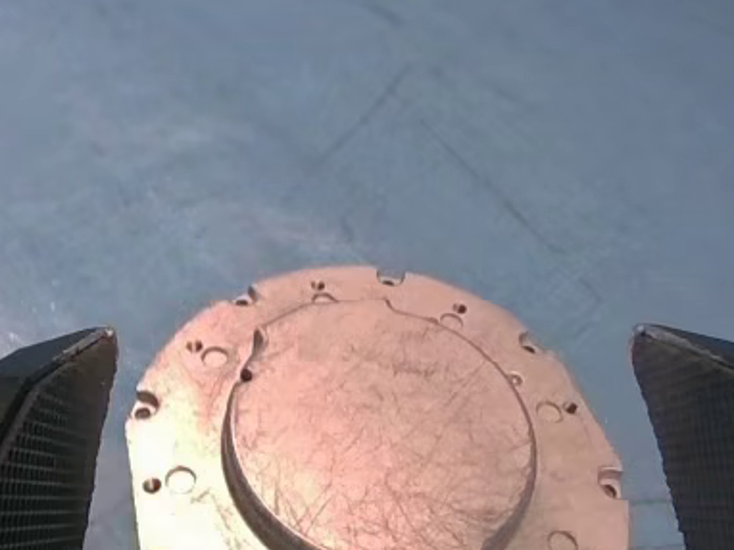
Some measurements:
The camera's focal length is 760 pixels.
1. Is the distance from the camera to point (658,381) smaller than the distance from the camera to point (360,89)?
Yes.
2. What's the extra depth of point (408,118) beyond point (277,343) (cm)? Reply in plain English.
About 12.3 cm further away.
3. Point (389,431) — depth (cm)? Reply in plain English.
Somewhere near 14.0 cm.
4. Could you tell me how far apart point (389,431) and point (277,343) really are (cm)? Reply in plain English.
About 2.9 cm, straight-line.
